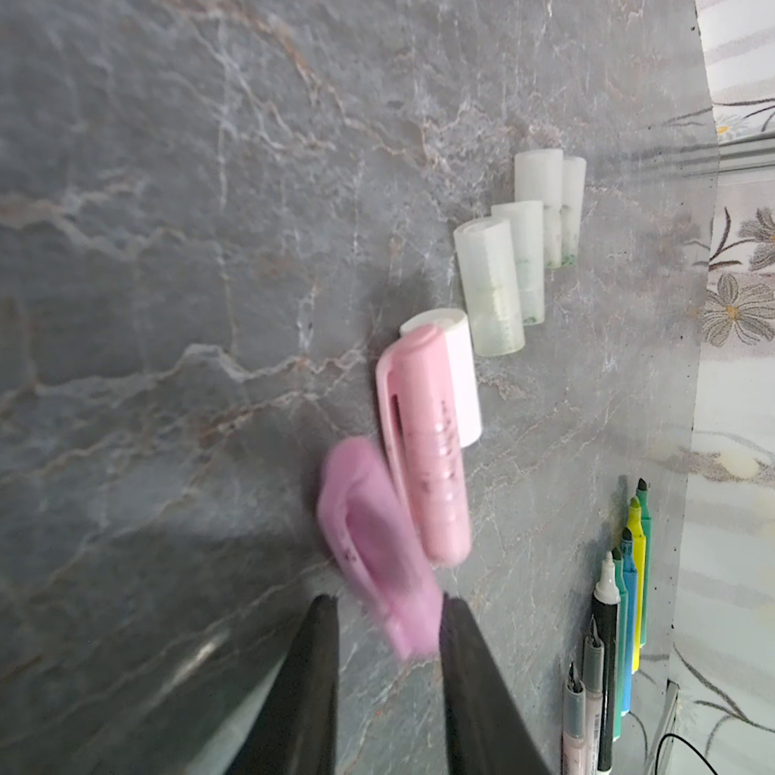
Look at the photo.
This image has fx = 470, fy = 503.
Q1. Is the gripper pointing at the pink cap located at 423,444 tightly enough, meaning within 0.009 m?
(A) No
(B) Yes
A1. A

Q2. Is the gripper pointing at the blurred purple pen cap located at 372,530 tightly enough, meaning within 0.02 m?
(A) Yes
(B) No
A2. A

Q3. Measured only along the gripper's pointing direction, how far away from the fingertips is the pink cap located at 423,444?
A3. 0.028 m

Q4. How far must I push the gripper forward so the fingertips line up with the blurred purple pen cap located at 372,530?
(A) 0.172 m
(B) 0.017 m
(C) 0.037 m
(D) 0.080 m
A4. B

